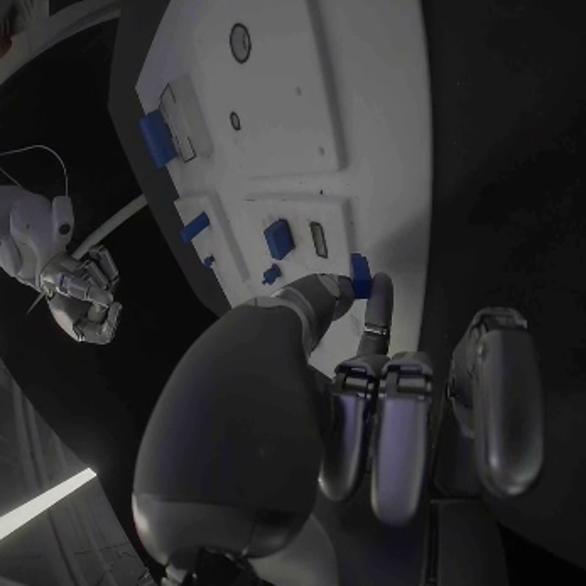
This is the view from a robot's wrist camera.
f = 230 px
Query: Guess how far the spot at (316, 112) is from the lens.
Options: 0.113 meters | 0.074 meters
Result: 0.113 meters
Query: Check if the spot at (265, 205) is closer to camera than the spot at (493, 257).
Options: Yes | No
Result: No
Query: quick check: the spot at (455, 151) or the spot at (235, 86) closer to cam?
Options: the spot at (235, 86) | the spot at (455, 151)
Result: the spot at (455, 151)
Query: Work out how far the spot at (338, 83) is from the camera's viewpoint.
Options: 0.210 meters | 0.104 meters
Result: 0.104 meters
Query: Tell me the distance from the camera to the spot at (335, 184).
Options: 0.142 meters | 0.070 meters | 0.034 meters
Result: 0.142 meters
